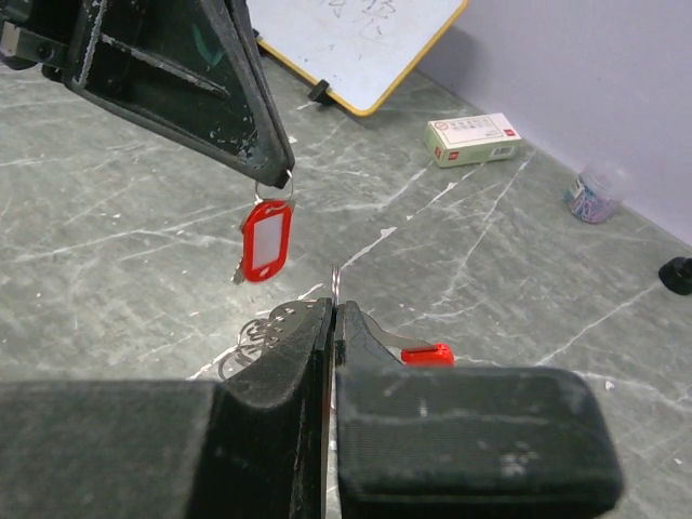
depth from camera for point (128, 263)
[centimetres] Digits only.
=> 39.8
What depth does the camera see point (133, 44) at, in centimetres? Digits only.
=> 16.3
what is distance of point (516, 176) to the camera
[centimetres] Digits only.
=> 55.9
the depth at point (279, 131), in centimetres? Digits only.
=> 16.8
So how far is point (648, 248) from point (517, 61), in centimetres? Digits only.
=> 30.3
